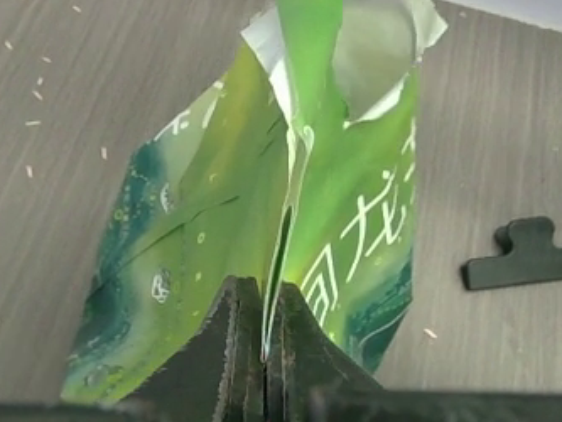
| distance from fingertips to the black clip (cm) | 35.3 |
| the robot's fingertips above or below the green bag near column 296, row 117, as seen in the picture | below |
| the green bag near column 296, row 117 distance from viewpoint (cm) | 16.1 |
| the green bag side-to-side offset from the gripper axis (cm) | right 0.8 |
